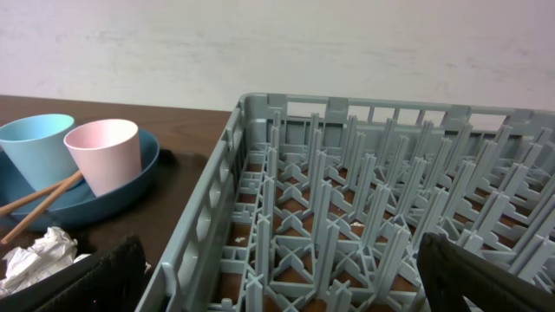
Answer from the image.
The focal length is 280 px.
In this image, the blue plate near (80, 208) sits on the gripper's left.
Depth-wise, along the approach, the blue plate lies in front of the fingers by 161mm.
